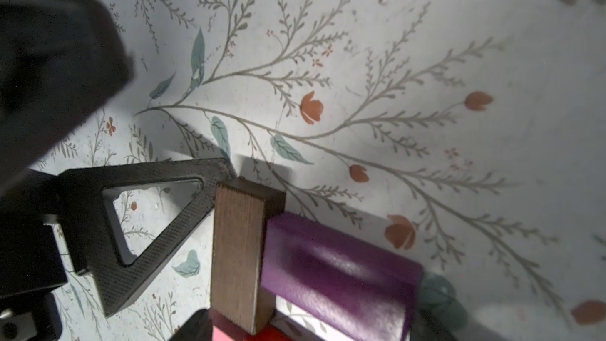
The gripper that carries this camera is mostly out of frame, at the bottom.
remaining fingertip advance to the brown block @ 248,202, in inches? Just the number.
1.4
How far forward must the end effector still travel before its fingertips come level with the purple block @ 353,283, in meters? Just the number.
0.006
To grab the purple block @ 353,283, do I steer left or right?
right
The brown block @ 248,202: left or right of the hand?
left
